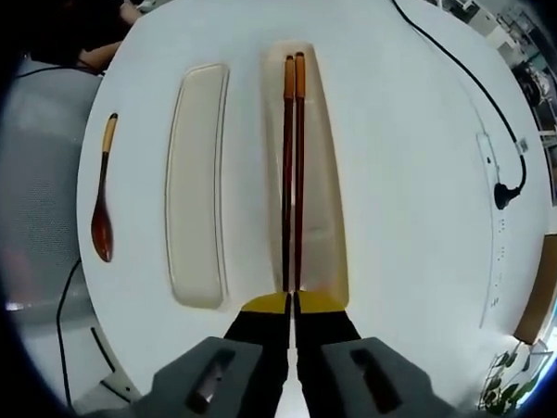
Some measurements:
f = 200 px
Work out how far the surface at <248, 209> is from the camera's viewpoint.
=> Roughly 15.4 cm.
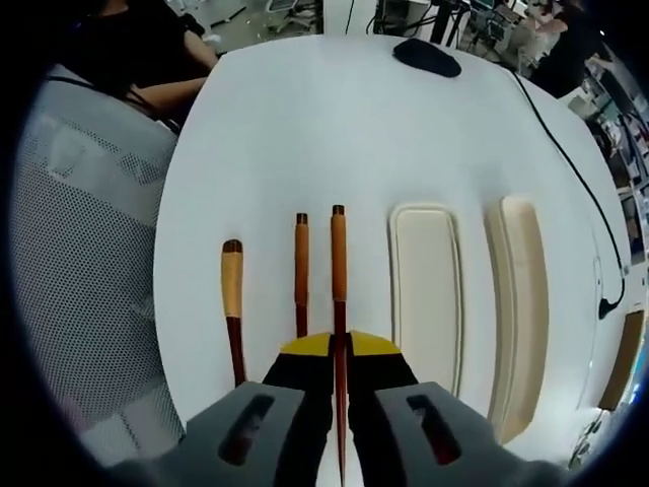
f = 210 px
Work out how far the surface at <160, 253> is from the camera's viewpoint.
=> Roughly 14.7 cm.
